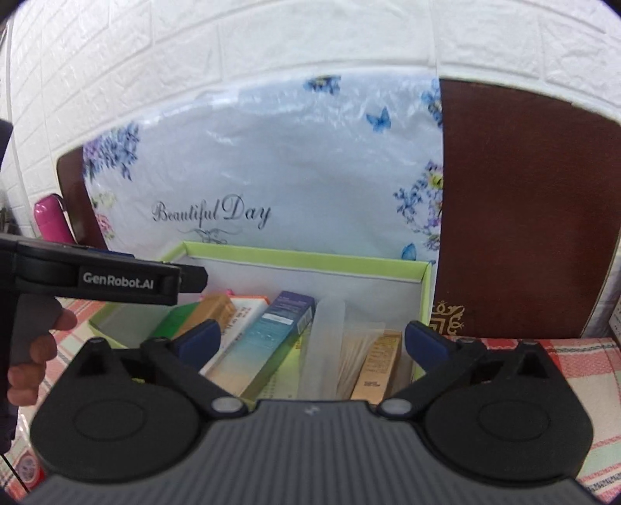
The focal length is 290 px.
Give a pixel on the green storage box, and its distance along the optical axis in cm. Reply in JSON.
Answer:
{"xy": [306, 257], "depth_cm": 27.0}

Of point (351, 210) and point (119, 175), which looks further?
point (119, 175)

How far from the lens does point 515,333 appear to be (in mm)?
245

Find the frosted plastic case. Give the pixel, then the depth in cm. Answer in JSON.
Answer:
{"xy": [322, 342], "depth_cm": 23.9}

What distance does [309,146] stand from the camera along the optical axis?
9.07 inches

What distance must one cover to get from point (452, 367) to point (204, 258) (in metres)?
0.30

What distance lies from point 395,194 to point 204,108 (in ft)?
0.64

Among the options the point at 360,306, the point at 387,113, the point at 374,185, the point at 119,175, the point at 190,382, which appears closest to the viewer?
the point at 190,382

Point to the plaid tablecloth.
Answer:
(581, 354)

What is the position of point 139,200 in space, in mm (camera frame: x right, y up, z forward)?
(-220, 65, 321)

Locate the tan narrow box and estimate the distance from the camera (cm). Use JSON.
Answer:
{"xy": [217, 307], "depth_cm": 26.6}

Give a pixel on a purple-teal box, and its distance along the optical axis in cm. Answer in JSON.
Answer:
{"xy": [277, 333], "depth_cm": 24.5}

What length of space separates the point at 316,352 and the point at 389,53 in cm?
25.7

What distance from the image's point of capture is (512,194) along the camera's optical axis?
0.19 meters

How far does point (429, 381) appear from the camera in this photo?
6.6cm

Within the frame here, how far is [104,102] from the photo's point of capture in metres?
0.30

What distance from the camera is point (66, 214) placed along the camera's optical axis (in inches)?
16.73

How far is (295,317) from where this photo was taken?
262 mm

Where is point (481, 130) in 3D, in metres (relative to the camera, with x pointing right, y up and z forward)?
(0.131, 0.093, 0.181)

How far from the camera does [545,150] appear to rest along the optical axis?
0.17m

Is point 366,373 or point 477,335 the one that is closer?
point 366,373

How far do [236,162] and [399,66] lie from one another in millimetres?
170
